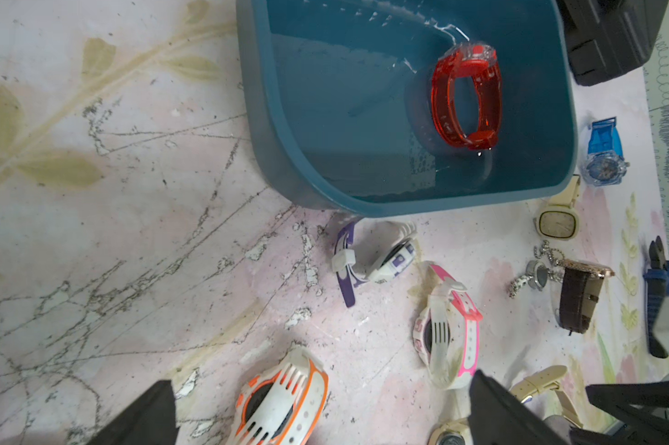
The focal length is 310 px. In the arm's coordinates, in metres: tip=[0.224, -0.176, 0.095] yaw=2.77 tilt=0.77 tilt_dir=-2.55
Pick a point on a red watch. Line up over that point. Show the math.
Red watch: pixel (472, 60)
Going straight down, the gripper lands at: (249, 343)
Error right in the image ≈ 0.154 m
Error up in the image ≈ 0.184 m
Image right, in the arm's axes = (cos(yaw), sin(yaw)) = (cos(2.77), sin(2.77)) = (-0.932, 0.363)
Image up, in the arm's axes = (-sin(yaw), cos(yaw)) = (-0.363, -0.932)
Move = error right · image right + error up · image up = 0.154 · (-0.932, 0.363) + 0.184 · (-0.363, -0.932) = (-0.210, -0.116) m
New position = tip + move = (0.224, -0.176) + (-0.210, -0.116) = (0.014, -0.292) m
Length of the move = √((-0.210)² + (-0.116)²) = 0.240 m
Already lined up (within 0.02 m)? 0.240 ≥ 0.02, so no
